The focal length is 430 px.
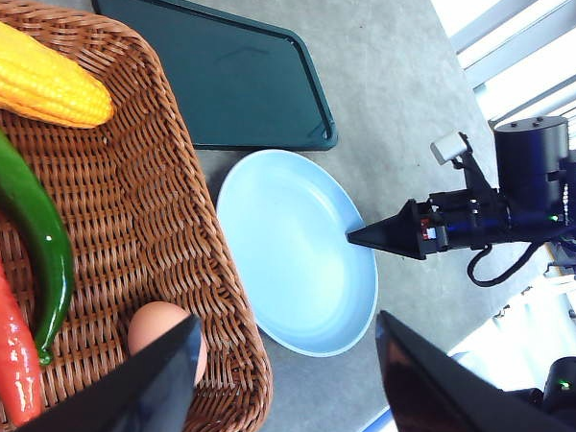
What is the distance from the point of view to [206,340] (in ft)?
0.982

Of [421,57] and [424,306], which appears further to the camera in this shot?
[421,57]

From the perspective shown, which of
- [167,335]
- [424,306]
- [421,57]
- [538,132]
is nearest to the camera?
[167,335]

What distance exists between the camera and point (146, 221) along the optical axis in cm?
31.8

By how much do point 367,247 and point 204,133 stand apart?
20.9 centimetres

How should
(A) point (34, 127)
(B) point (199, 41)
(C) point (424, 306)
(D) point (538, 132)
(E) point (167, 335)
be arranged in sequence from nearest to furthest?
(E) point (167, 335)
(A) point (34, 127)
(D) point (538, 132)
(B) point (199, 41)
(C) point (424, 306)

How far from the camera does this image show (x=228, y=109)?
445mm

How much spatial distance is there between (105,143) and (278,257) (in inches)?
7.17

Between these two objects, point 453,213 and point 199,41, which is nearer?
point 453,213

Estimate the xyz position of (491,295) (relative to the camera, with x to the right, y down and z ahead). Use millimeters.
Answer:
(318, 124, 680)

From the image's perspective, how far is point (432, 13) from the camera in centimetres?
100.5

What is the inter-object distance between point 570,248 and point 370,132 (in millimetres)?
306

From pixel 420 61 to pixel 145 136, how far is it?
2.219ft

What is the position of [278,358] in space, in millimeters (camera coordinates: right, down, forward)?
(-8, 124, 378)

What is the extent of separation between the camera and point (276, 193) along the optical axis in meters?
0.448

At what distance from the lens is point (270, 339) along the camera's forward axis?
380 mm

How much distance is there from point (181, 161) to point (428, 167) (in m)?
0.496

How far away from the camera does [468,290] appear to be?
0.640 meters

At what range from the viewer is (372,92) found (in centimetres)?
67.1

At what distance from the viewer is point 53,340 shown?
253 mm

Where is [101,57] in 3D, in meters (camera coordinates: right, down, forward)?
(-0.136, -0.116, 0.322)

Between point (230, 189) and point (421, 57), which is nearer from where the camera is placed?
point (230, 189)

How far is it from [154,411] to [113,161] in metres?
0.273
